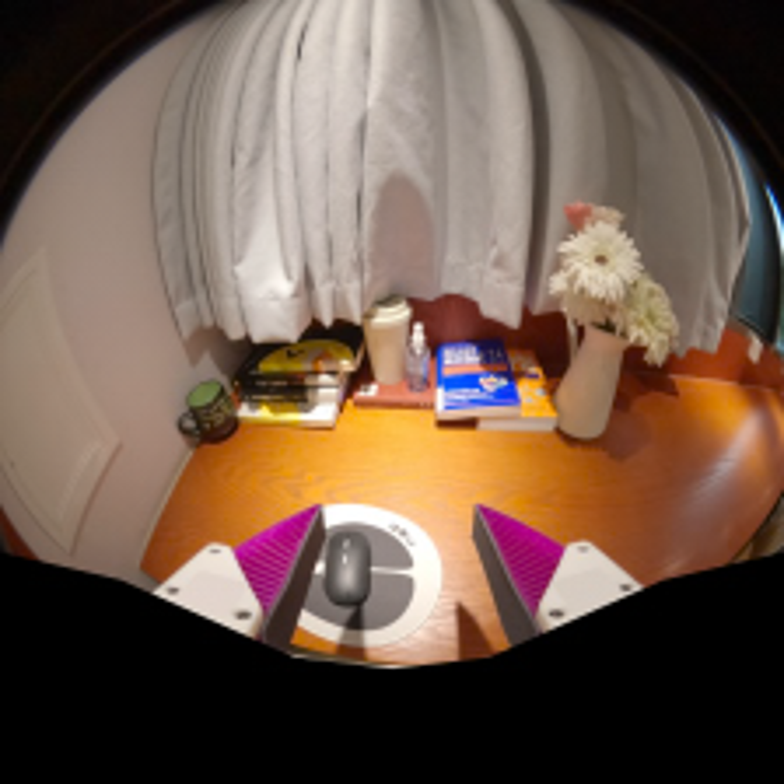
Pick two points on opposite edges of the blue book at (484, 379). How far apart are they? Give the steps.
Physical size ~ 13.8 cm
Opposite edges: (439, 379), (512, 379)
Size in pixels = 512 - 439 = 73 px
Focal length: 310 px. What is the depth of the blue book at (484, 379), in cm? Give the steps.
Distance from the camera = focal length * physical size / size in pixels = 310 * 13.8 / 73 = 58.6 cm
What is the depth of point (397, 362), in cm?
56.9
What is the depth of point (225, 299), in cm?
40.8
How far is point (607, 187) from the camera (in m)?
0.316
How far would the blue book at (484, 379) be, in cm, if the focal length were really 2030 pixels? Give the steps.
Distance from the camera = focal length * physical size / size in pixels = 2030 * 13.8 / 73 = 383.8 cm
